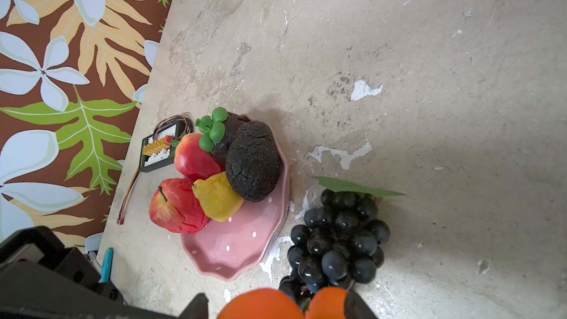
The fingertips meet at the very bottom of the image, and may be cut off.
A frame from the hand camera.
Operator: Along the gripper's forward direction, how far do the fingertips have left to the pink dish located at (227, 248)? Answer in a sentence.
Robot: Along the tool axis, the pink dish located at (227, 248) sits beyond the tool tip by 6.4 inches.
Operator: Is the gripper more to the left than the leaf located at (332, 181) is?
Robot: Yes
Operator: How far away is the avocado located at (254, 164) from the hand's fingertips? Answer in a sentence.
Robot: The avocado located at (254, 164) lies roughly 5.8 inches from the fingertips.
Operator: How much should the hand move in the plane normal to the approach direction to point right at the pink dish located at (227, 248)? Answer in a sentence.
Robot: To center the pink dish located at (227, 248) on the tool axis, the gripper moves 2.4 inches left and 4.8 inches down.
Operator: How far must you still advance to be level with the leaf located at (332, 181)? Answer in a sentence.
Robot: The approach-axis offset between the TCP and the leaf located at (332, 181) is 5.0 inches.
